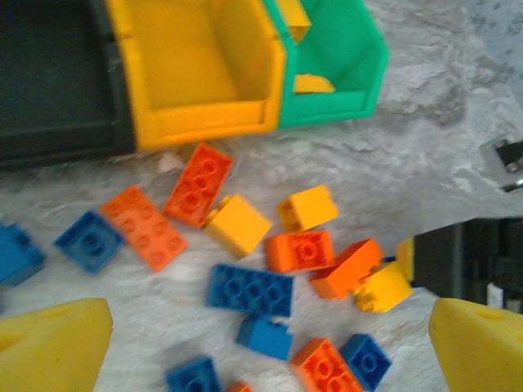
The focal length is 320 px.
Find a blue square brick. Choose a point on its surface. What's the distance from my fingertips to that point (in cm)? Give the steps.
Where the fingertips would meet: at (269, 317), depth ≈ 9.3 cm
Blue square brick: at (91, 241), depth ≈ 21.5 cm
Ahead = object depth − fingertip depth = 21.5 − 9.3 = 12.2 cm
Right of the fingertips ≈ -11.8 cm
Down from the fingertips ≈ -0.5 cm
Distance = √(ahead² + right² + down²) = √(12.2² + (-11.8)² + (-0.5)²) = 17.0 cm
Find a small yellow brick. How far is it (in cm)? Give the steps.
Location: (237, 226)
Edge pixels: (217, 208), (257, 244)
Size in the image = √((257 − 217)² + (244 − 208)²) = 54 px
Real size ≈ 4.1 cm
Depth = focal length × real size / size in the image = 320 × 4.1 / 54 = 24.3 cm
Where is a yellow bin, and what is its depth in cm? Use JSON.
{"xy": [204, 60], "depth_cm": 31.7}
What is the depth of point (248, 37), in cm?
27.9
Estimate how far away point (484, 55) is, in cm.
54.2
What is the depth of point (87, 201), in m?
0.239
